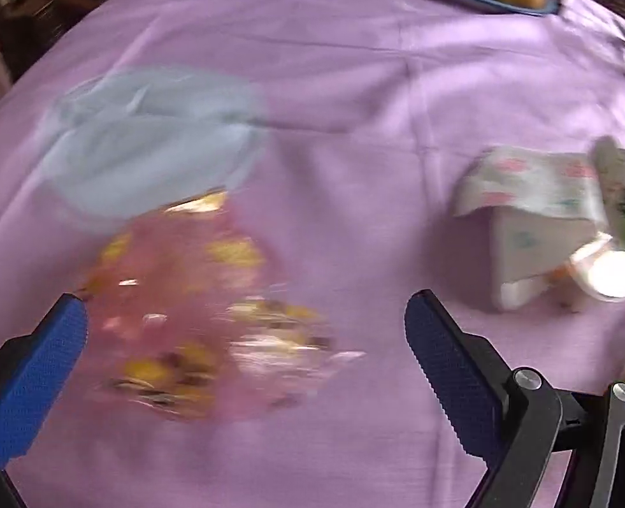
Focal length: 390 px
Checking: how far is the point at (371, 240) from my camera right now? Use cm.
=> It's about 19.6 centimeters away.
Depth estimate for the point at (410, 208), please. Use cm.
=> Roughly 20.9 centimeters from the viewpoint.
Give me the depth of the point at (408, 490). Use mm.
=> Roughly 136 millimeters from the viewpoint.
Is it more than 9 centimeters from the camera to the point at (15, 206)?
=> yes
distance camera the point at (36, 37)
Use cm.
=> About 109.8 centimeters from the camera.
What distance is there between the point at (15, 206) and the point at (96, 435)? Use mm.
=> About 134 millimeters apart.
